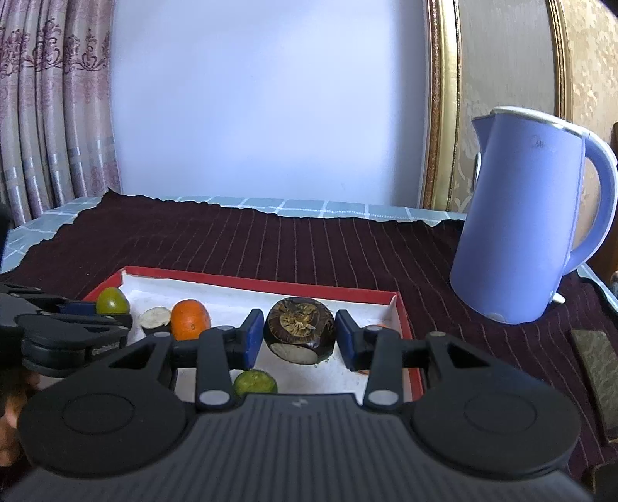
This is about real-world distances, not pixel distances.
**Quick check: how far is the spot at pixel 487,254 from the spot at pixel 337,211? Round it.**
Roughly 34 centimetres.

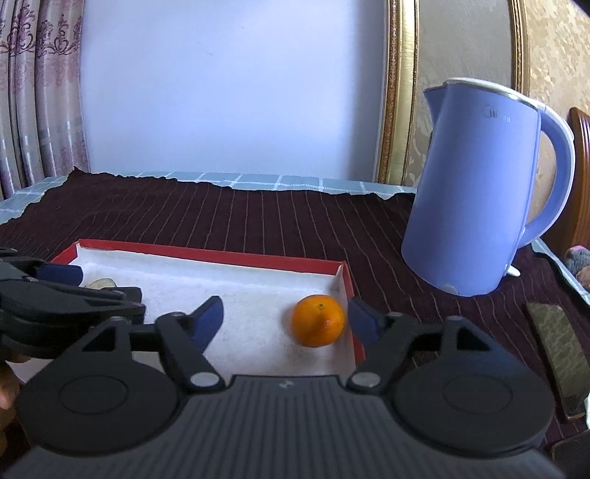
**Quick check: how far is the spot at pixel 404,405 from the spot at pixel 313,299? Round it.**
Roughly 16 centimetres.

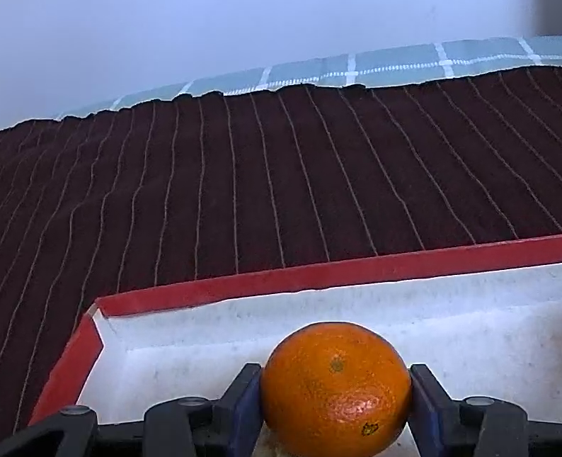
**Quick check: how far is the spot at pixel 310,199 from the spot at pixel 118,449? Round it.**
Roughly 24 centimetres.

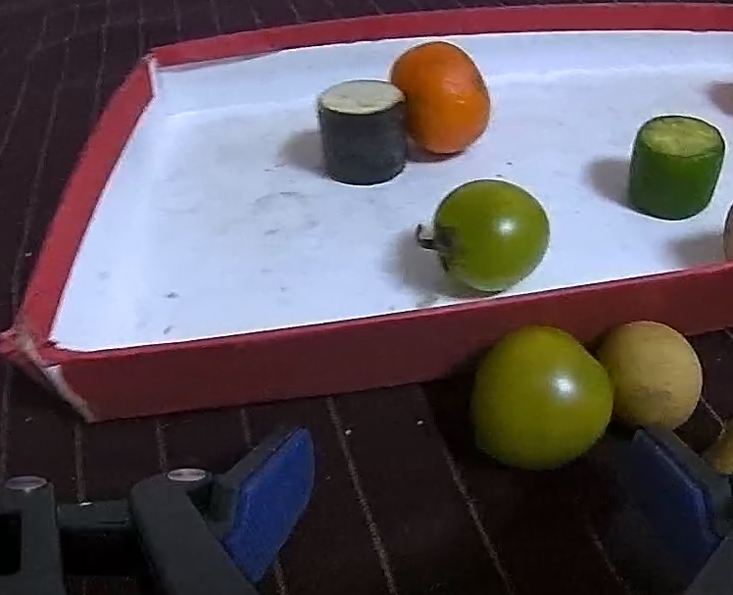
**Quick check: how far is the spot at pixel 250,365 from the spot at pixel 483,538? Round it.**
Roughly 7 centimetres.

